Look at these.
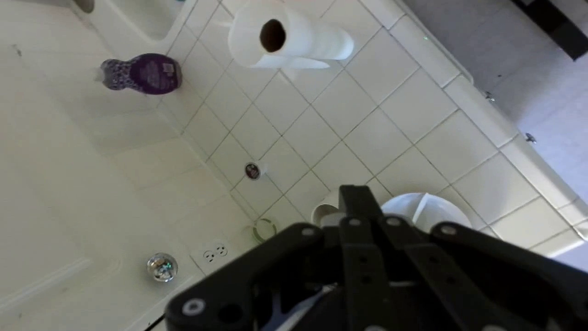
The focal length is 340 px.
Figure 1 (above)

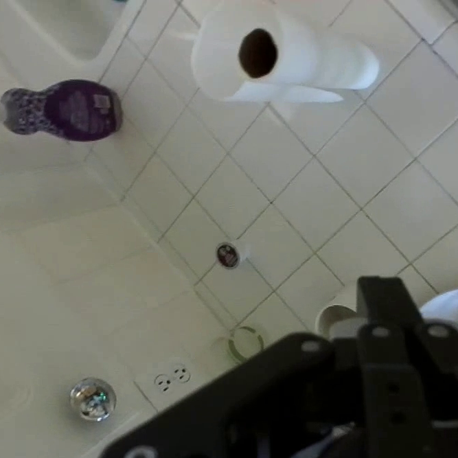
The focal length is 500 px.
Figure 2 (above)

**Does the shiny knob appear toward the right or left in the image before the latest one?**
Left.

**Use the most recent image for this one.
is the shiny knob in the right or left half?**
Left.

